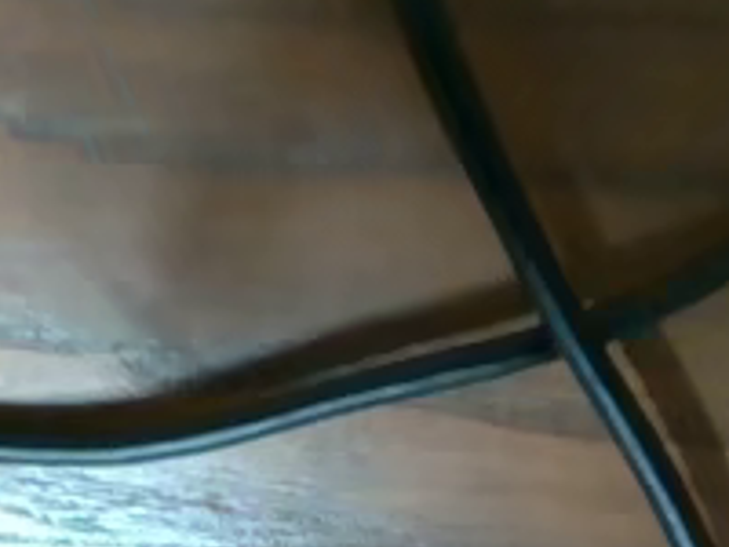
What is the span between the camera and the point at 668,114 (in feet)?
0.447

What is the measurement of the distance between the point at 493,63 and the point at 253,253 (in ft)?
0.114

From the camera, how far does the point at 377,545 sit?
14.6 cm

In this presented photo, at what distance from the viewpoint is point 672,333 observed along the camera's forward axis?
0.141 m

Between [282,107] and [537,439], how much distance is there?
50mm

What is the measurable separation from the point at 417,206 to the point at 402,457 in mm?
31

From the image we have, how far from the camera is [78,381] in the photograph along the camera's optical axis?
0.461ft

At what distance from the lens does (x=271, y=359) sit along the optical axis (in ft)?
0.462

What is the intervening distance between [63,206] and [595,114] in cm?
6.2

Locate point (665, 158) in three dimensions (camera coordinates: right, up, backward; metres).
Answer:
(0.034, 0.013, -0.137)

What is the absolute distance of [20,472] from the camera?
143 mm

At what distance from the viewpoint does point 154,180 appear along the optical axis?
13.6 cm

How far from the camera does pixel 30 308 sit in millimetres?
139

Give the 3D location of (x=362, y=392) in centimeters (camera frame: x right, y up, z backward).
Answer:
(0.0, -1.4, -14.0)

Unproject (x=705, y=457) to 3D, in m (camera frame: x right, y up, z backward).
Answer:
(0.041, -0.022, -0.144)

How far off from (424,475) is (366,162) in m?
0.039

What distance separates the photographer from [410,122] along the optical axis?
13.6cm
